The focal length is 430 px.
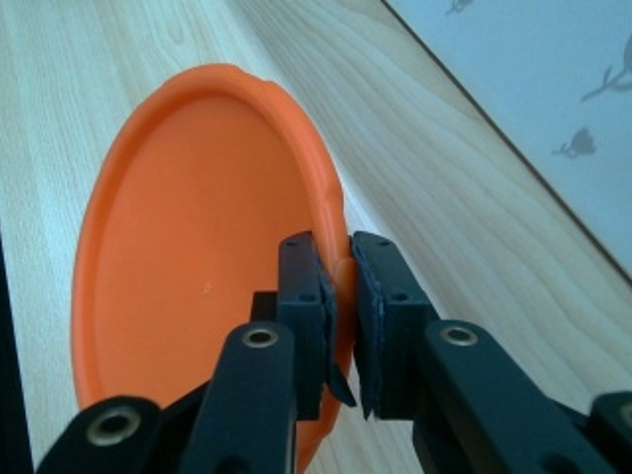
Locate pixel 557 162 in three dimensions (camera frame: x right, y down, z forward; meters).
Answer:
(0.112, -0.034, 0.203)

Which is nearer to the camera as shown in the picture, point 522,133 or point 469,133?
point 522,133

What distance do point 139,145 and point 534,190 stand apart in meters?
0.193

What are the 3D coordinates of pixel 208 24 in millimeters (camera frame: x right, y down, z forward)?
(-72, -141, 281)

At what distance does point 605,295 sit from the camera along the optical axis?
196 millimetres

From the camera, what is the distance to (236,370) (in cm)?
6.3

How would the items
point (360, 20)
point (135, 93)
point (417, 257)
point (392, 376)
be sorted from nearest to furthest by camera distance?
point (392, 376), point (417, 257), point (135, 93), point (360, 20)

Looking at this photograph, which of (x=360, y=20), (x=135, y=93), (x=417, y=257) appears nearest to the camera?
(x=417, y=257)

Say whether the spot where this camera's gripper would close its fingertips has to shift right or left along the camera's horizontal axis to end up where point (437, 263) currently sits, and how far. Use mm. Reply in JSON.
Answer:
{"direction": "right", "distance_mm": 52}

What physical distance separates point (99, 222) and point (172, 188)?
0.044 metres

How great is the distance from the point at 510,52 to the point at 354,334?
0.175 m

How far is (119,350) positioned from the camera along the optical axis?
6.92 inches

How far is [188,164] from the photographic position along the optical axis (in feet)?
0.574

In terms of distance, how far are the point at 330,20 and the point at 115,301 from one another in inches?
8.59

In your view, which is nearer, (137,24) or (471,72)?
(471,72)

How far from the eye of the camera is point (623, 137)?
16.9 cm

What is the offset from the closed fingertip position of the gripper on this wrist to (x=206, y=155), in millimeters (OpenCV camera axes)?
(-48, -39, 57)

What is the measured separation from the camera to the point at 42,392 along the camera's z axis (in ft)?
0.578

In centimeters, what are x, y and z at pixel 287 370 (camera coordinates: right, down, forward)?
(-0.4, 2.0, 6.3)

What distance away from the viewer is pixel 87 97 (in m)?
0.253

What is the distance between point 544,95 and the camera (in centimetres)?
19.5

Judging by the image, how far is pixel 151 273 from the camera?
180 mm

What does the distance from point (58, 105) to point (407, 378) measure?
0.870 ft

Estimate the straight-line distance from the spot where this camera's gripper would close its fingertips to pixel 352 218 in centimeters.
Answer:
10.4

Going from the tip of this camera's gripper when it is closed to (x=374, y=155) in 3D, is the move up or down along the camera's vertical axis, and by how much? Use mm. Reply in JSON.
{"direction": "up", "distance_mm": 50}

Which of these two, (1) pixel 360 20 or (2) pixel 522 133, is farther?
(1) pixel 360 20

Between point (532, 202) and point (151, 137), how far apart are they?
18.5 centimetres
